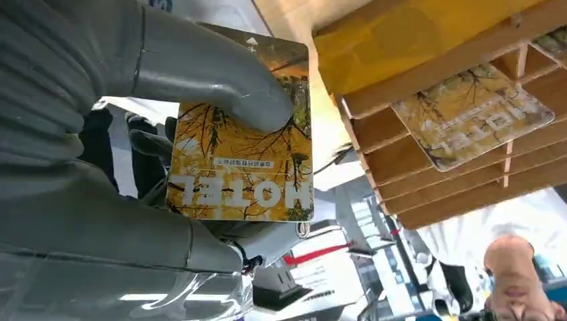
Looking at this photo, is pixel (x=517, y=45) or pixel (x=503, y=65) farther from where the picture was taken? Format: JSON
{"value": "pixel (x=503, y=65)"}
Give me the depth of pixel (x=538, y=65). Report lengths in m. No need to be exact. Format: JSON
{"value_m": 0.17}
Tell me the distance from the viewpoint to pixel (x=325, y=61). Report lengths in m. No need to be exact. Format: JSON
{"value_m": 0.19}
